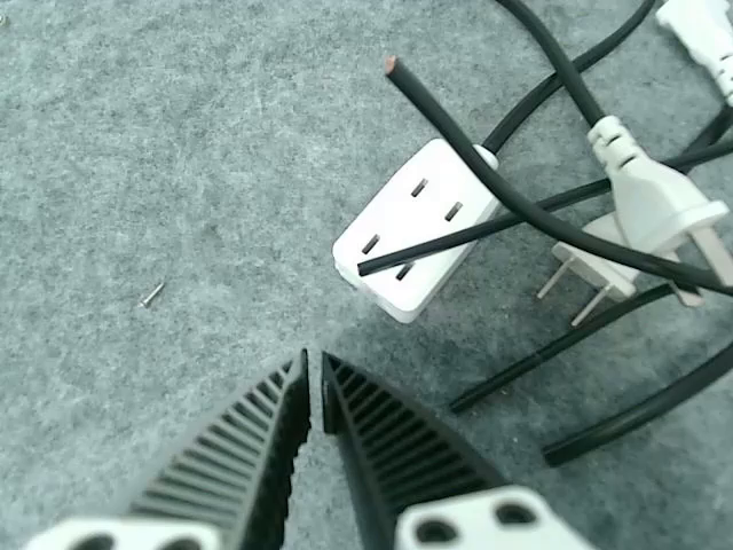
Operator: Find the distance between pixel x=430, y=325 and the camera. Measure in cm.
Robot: 15.5
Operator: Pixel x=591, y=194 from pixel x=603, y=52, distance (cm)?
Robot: 5.3
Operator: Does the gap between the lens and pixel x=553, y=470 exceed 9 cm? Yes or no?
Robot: yes
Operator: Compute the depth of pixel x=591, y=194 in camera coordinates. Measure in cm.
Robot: 15.8
